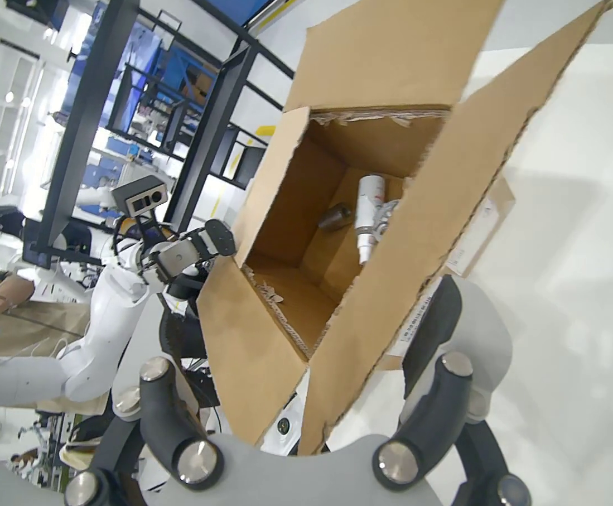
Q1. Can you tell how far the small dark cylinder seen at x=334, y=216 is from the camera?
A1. 45.8 centimeters.

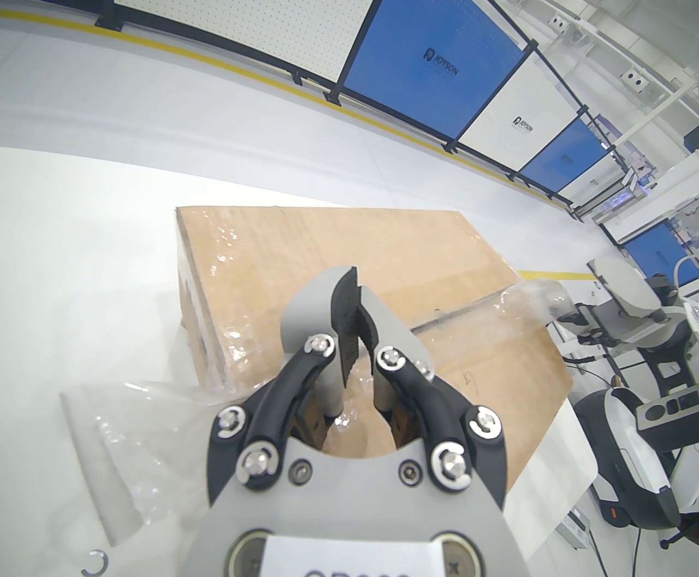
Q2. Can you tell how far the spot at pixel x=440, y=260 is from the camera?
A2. 24.4 centimeters.

